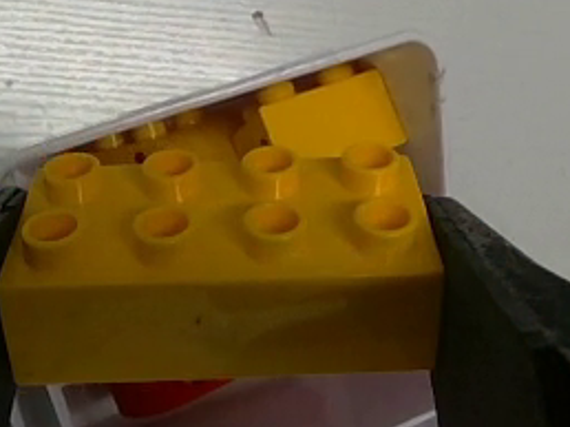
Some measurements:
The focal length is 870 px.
(1) Please report the distance between the lens and the yellow brick at column 213, row 253. (in centimeters) A rough figure will do. Format: JSON
Solution: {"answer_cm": 12}
(2) Please report the distance between the lens and the spot at column 299, row 282. (in centimeters) A rough figure will do. Format: JSON
Solution: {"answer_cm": 12}
(3) Please report the distance between the lens and the spot at column 312, row 297. (in centimeters) A rough figure will do. Format: JSON
Solution: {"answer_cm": 12}
(4) Please report the distance between the lens and the spot at column 283, row 339. (in centimeters) A rough figure will do. Format: JSON
Solution: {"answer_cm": 13}
(5) Please report the distance between the lens and the spot at column 359, row 417. (in centimeters) A rough figure will do. Format: JSON
Solution: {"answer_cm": 24}
(6) Please report the distance between the lens and the spot at column 529, row 162. (in centimeters) A rough figure will do. Format: JSON
Solution: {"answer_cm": 34}
(7) Find the distance between the spot at column 540, row 23 and the camera. (in centimeters) A rough figure will do. Format: JSON
Solution: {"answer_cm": 34}
(8) how far is the spot at column 359, row 417 from the yellow brick at column 213, row 253 in real life
(in centimeters) A rough figure will do. Format: JSON
Solution: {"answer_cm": 13}
